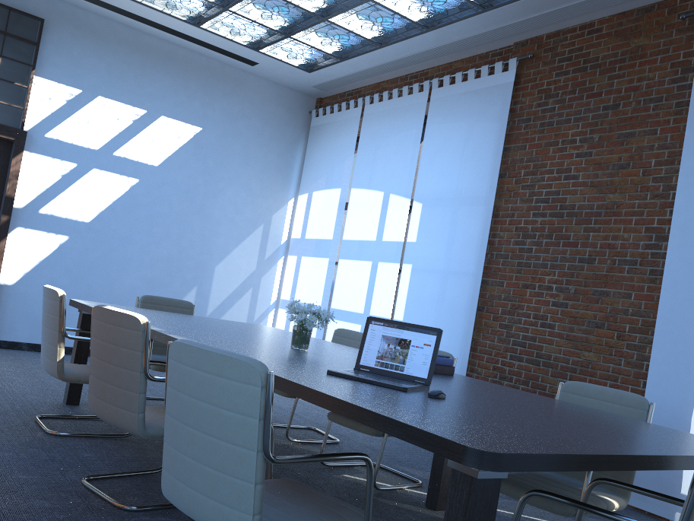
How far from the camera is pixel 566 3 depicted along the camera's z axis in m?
5.83

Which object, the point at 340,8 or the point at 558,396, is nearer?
the point at 558,396

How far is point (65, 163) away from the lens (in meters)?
7.92

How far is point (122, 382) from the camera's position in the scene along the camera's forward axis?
318 cm

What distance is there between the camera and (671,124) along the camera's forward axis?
17.2ft

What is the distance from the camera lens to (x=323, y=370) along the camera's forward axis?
311cm

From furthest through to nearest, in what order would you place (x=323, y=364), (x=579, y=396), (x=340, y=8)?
1. (x=340, y=8)
2. (x=579, y=396)
3. (x=323, y=364)

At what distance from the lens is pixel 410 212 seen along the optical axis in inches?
331

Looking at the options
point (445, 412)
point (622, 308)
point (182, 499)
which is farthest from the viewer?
point (622, 308)

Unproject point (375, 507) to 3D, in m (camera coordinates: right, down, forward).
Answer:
(0.17, 1.43, 3.85)

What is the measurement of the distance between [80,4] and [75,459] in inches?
233

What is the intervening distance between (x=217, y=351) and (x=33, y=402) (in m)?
3.73

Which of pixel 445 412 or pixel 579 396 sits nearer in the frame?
pixel 445 412

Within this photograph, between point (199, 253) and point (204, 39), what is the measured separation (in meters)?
2.66

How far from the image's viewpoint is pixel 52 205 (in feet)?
25.8

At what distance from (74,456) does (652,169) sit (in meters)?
4.61

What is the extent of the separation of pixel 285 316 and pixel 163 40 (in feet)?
12.7

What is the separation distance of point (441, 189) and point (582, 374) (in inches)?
101

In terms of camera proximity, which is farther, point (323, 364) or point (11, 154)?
point (11, 154)

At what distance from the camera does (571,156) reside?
5959mm

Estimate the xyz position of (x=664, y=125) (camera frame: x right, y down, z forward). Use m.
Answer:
(2.49, -1.06, 5.28)

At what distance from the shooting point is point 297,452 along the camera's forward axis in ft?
16.2

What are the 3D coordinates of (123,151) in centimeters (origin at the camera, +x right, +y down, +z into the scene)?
(-271, -132, 829)
